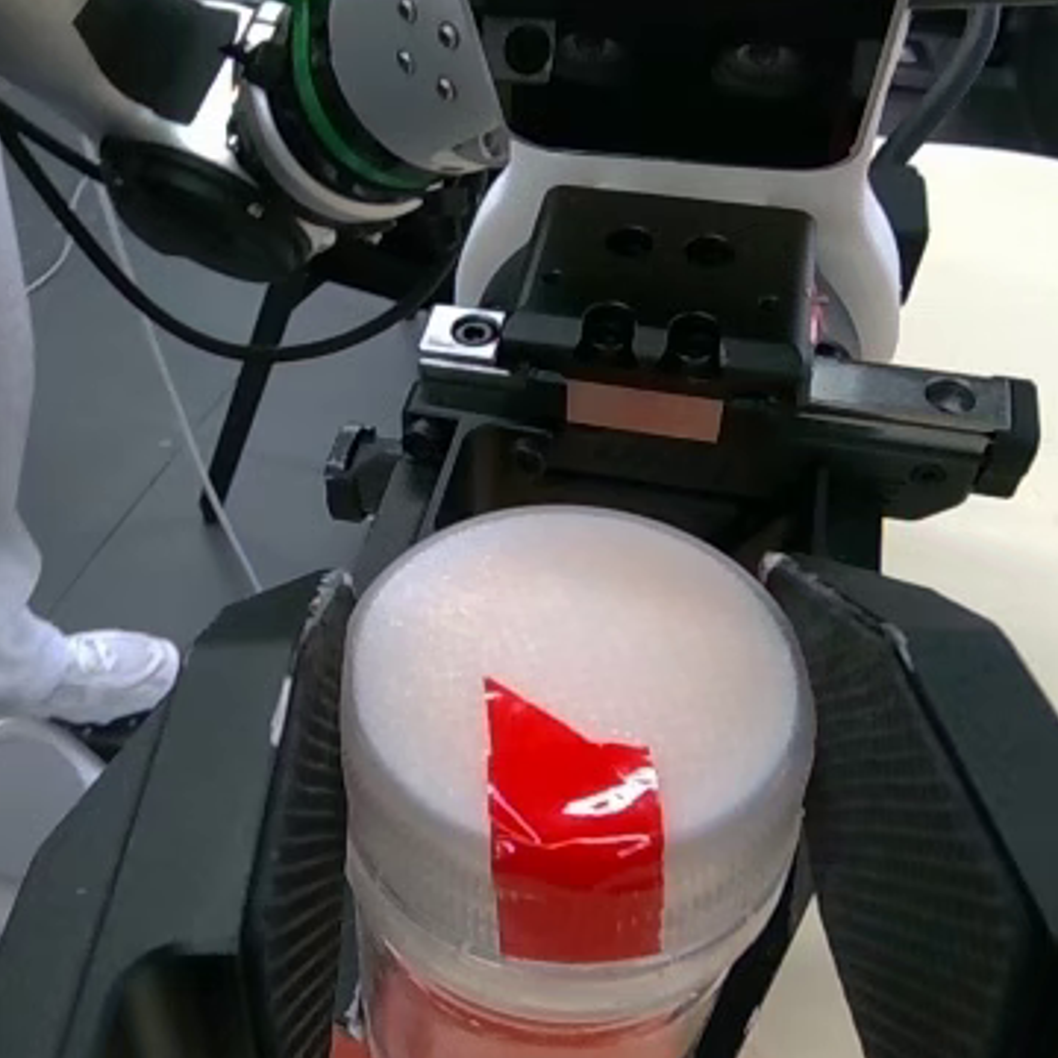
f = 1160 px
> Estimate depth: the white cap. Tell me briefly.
The depth of the white cap is 8.3 cm.
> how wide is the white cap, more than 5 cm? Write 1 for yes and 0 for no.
0
